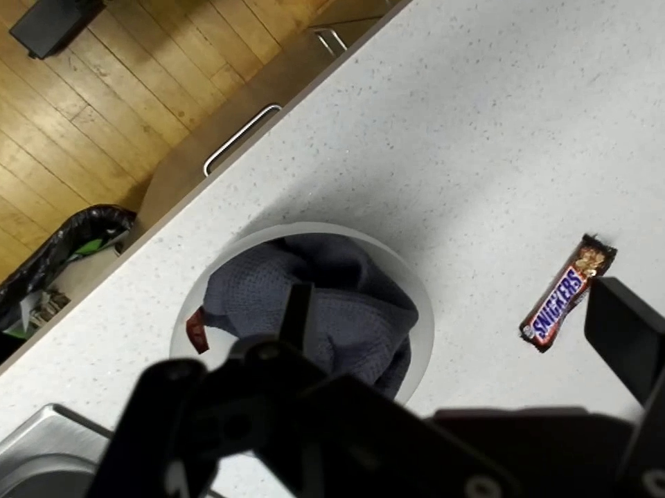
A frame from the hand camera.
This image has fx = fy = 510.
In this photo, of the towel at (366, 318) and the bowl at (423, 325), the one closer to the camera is the towel.
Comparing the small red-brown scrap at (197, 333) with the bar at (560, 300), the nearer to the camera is the small red-brown scrap.
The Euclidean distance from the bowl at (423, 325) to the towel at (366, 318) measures 8 centimetres.
